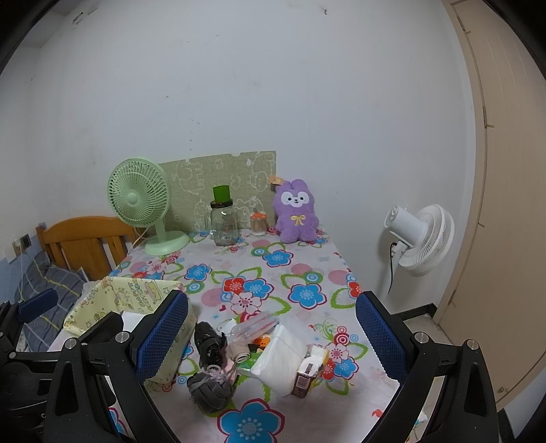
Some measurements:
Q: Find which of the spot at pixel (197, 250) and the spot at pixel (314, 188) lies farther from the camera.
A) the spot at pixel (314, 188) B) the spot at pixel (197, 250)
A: A
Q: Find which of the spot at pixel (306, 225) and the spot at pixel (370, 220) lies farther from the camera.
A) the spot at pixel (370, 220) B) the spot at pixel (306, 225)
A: A
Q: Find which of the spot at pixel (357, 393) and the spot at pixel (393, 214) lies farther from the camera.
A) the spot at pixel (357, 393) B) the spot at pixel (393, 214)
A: B
